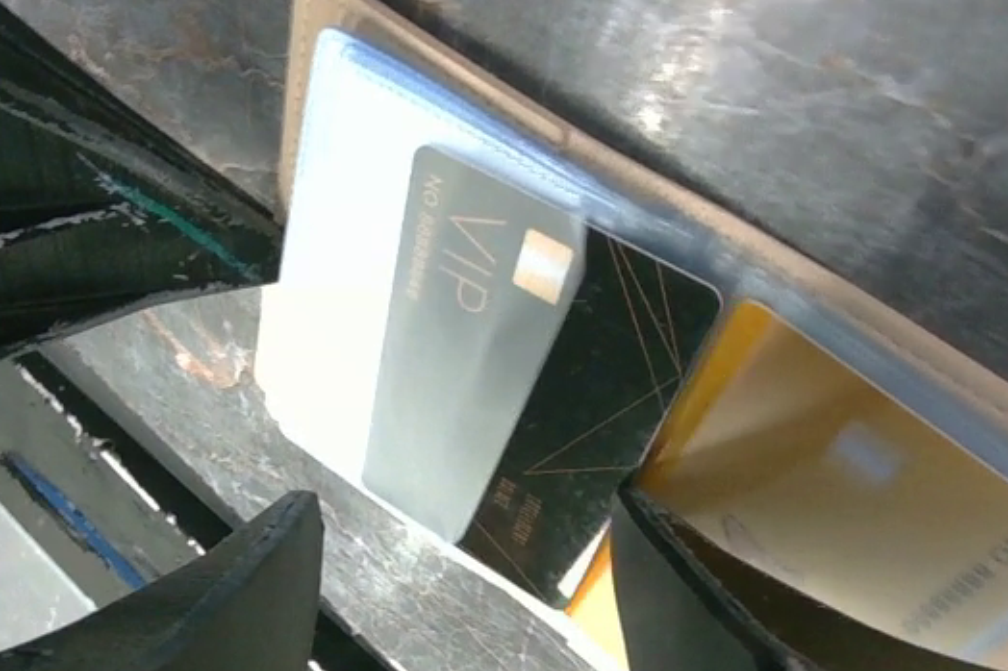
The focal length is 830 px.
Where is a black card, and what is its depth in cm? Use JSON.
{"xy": [606, 427], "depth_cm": 14.3}
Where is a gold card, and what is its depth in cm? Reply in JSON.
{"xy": [864, 495], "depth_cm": 12.6}
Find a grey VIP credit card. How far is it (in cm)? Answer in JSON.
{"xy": [472, 339], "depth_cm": 15.2}
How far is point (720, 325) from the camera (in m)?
0.125
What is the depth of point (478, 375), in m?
0.156
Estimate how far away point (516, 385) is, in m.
0.151
